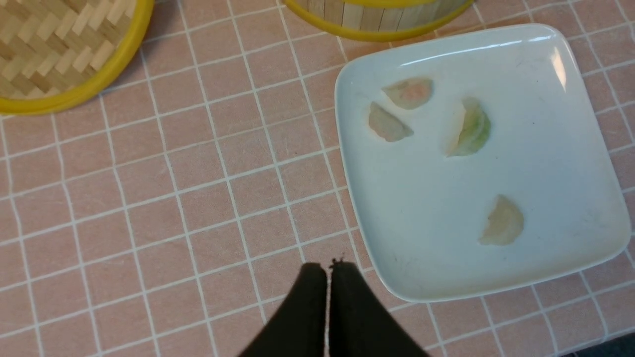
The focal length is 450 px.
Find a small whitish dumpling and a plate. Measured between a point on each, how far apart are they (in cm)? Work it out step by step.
Small whitish dumpling: pixel (387, 125), depth ≈ 42.2 cm
Plate: pixel (424, 194), depth ≈ 41.4 cm
Gap in the image plane ≈ 7.2 cm
Depth gap = 42.2 - 41.4 = 0.8 cm
Straight-line distance = √(gap in the image plane² + depth gap²) = √(7.2² + 0.8²) = 7.2 cm
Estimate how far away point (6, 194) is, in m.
0.410
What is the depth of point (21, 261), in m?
0.399
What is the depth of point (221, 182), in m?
0.416
